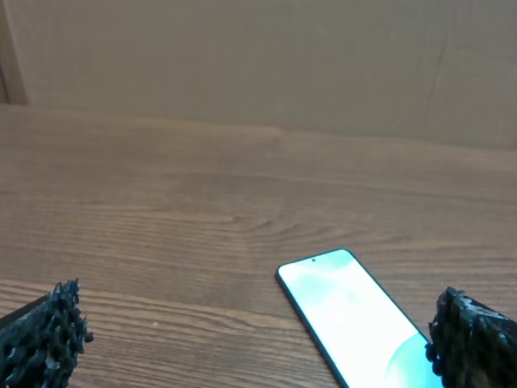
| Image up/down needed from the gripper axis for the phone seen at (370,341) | down |
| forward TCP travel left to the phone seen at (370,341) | 5 inches |
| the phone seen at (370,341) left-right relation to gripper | right |
